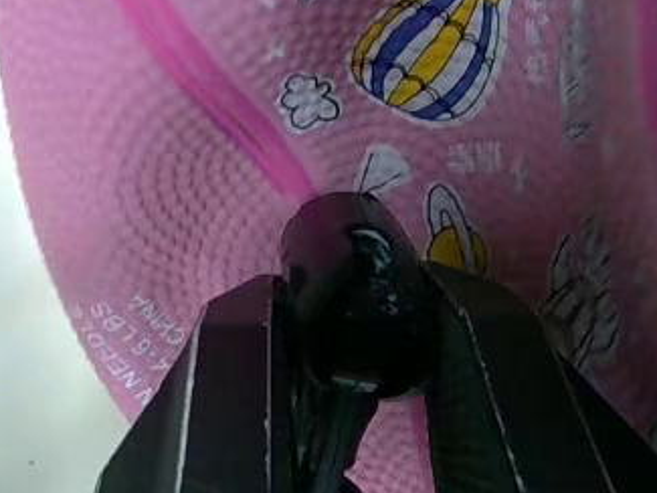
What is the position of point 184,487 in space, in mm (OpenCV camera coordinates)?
(-11, 19, 63)

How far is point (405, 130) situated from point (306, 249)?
0.02m

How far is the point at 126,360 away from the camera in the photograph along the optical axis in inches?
4.53

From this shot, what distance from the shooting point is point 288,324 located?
0.290 ft

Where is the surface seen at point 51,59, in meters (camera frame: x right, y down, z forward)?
(-0.032, -0.022, 0.091)

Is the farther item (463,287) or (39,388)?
(39,388)

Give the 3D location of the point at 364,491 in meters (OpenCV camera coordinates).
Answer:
(0.005, 0.033, 0.109)

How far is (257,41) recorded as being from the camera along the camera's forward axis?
9.0cm

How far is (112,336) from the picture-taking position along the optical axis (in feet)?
0.37

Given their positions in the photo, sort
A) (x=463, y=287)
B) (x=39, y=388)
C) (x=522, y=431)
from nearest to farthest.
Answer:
(x=522, y=431), (x=463, y=287), (x=39, y=388)

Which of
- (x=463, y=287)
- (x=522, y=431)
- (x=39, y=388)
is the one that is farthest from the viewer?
(x=39, y=388)

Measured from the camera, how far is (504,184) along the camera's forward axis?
0.10 metres

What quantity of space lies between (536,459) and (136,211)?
0.191 ft

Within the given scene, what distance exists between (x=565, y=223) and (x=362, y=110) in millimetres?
29

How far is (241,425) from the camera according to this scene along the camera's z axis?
0.07 m

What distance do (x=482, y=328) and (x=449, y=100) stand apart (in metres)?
0.03

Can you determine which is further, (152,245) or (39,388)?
(39,388)

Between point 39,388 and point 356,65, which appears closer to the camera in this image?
point 356,65

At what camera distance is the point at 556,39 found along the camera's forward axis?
9.6cm

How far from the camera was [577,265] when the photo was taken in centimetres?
10.0

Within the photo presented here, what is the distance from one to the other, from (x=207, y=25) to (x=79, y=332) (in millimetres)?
54

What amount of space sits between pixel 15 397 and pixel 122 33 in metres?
0.09

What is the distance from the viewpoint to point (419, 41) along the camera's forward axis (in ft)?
0.32
